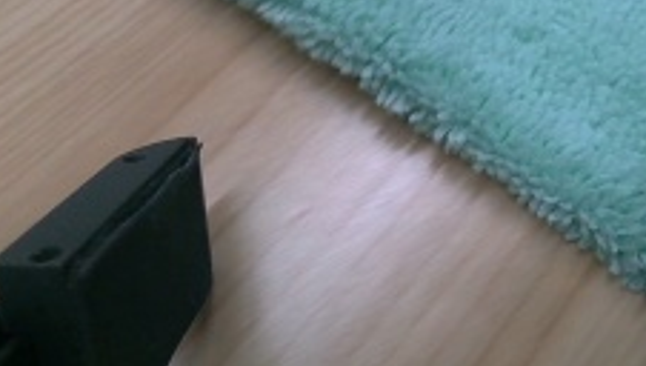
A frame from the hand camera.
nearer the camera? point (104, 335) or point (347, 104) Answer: Point (104, 335).
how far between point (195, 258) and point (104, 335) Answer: 20 mm.
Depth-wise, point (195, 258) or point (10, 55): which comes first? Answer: Point (195, 258).
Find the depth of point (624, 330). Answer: 95 mm.
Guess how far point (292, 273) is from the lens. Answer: 104 mm.
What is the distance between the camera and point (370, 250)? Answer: 104 mm.
